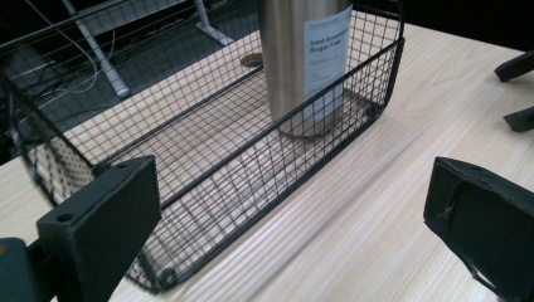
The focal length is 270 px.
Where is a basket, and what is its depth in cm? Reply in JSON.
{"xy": [130, 128], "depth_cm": 39.6}
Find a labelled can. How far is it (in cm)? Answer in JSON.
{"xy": [305, 25], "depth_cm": 22.5}
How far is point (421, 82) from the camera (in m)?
0.382
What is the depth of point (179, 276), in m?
0.238
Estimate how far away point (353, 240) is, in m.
0.245
